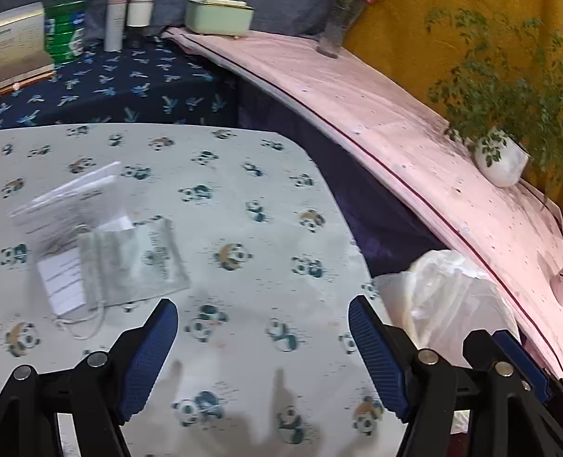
Q1. Estimate, in the real 3D scene, the distance from the surface at (x=372, y=84) to the surface at (x=289, y=124). (in m)
A1. Approx. 0.37 m.

Q2. Estimate, in the real 3D scene, the distance from the panda cloth @ (x=260, y=182) to the face mask @ (x=111, y=268). (in m)
A2. Approx. 0.21 m.

Q3. Estimate, in the real 3D scene, the distance from the surface at (x=375, y=216) to the surface at (x=195, y=88). (in m)
A3. Approx. 0.55 m.

Q4. Estimate, in the real 3D scene, the distance from the surface at (x=293, y=269) to the surface at (x=45, y=158). (in m)
A4. Approx. 0.35 m.

Q5. Would the surface at (x=45, y=158) be more than 0.2 m from the camera in this shot?
A5. Yes.

